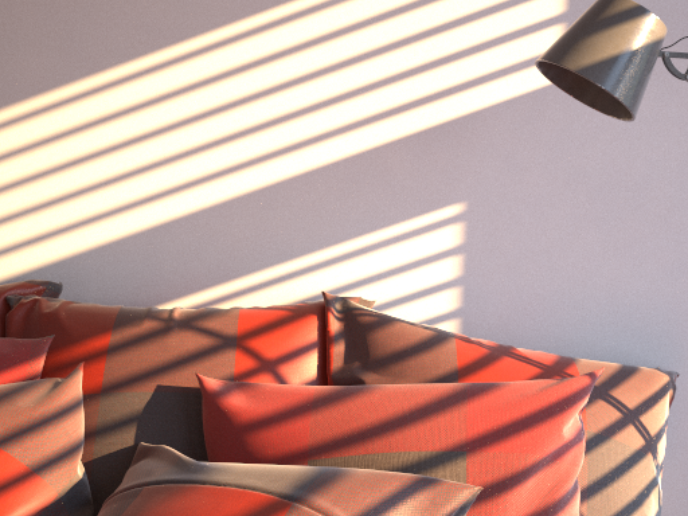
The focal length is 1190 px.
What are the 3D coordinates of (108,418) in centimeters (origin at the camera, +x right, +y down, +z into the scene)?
(-45, 31, 226)

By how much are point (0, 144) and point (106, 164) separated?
0.80ft

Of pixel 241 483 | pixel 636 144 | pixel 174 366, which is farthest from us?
pixel 636 144

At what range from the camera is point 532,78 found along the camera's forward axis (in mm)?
2561

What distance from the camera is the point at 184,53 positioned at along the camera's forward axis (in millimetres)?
2615

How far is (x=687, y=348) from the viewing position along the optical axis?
2590mm

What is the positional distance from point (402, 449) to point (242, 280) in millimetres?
761

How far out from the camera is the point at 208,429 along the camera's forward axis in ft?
7.15

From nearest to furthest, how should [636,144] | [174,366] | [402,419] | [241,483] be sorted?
[241,483] → [402,419] → [174,366] → [636,144]

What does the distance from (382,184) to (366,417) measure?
2.25 ft

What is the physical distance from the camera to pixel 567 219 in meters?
2.58

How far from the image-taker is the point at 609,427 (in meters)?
2.30

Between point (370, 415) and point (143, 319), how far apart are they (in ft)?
1.89

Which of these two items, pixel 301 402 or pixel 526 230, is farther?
pixel 526 230

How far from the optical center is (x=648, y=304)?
8.49ft

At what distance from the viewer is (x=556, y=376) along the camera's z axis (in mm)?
2353

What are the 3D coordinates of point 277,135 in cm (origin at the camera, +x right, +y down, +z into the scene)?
(-15, -27, 262)

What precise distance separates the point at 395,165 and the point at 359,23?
0.32 meters

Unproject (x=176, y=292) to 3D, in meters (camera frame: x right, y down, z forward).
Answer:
(-0.38, 0.08, 2.67)

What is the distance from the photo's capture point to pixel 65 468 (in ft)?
6.87

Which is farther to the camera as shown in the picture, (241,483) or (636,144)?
(636,144)

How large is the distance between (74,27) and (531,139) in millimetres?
1029
